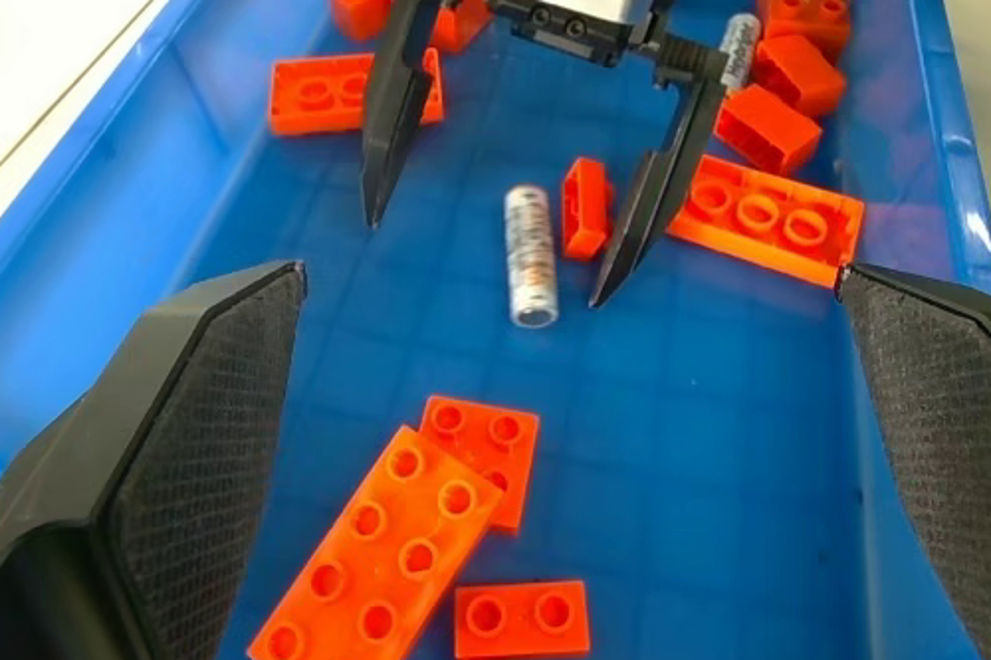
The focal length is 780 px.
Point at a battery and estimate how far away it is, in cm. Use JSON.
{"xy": [530, 240], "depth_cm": 23.3}
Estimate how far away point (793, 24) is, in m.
0.277
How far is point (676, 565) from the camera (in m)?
0.187
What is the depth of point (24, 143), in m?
0.289
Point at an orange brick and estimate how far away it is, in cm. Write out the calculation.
Pixel: (349, 621)
Edge pixels: (323, 542), (429, 615)
Size in pixels = sqrt((429 - 323)^2 + (615 - 542)^2) = 129 px
True size: about 2.9 cm
Distance = focal length * true size / size in pixels = 780 * 2.9 / 129 = 17.5 cm
